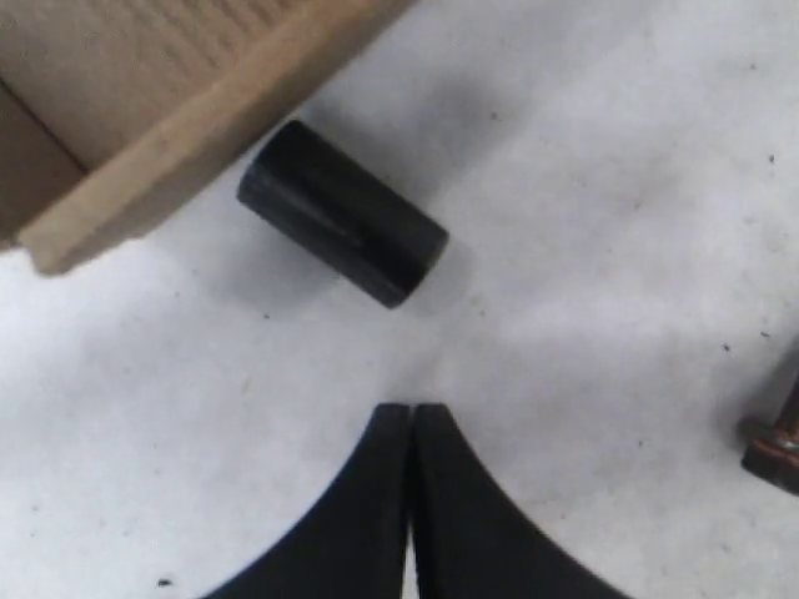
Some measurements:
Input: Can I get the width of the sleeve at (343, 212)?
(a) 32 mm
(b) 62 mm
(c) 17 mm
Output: c
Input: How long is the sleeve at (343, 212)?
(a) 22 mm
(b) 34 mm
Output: b
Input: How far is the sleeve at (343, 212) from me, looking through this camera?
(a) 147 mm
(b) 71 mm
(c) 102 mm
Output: c
